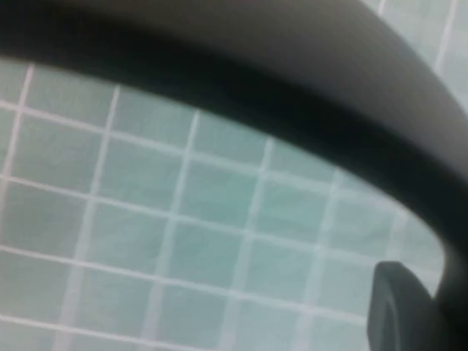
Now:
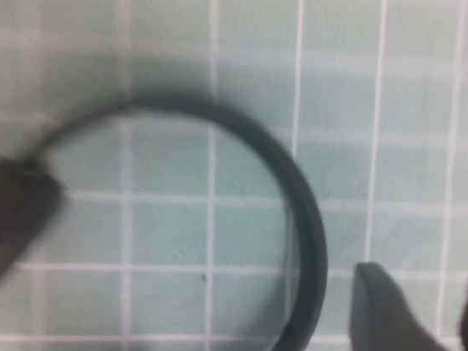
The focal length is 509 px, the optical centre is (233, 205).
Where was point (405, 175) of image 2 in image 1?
out of view
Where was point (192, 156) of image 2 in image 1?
out of view
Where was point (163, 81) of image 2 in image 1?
out of view
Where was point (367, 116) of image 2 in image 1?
out of view
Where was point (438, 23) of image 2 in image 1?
out of view
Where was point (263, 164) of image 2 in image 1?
out of view
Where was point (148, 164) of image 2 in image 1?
out of view
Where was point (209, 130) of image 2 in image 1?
out of view
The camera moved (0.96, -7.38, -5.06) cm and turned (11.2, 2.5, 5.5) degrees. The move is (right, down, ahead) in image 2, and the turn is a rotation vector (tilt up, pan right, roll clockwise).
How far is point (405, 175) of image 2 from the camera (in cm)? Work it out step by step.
In image 1: out of view, so can't triangulate
Depth ≈ 37.4 cm
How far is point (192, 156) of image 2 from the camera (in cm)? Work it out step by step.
In image 1: out of view, so can't triangulate
Depth ≈ 36.1 cm
